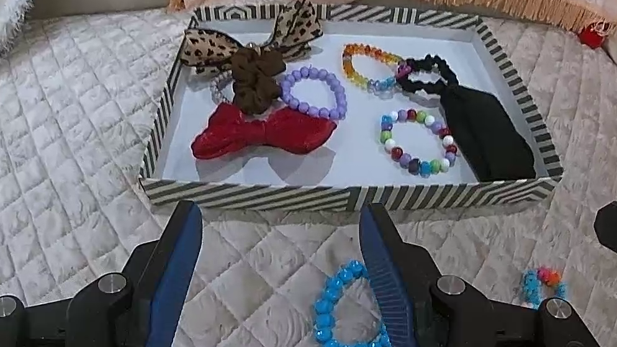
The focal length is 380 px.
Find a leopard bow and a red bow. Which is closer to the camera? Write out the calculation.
Leopard bow: at (206, 50), depth ≈ 34.4 cm
Red bow: at (288, 128), depth ≈ 29.7 cm
Compare the depths: 29.7 < 34.4
Answer: red bow
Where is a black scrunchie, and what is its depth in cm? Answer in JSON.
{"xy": [495, 151], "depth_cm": 27.2}
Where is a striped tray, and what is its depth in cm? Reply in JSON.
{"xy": [164, 182], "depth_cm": 25.2}
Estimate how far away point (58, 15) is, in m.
0.530
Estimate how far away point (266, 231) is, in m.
0.266
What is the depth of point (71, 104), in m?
0.363
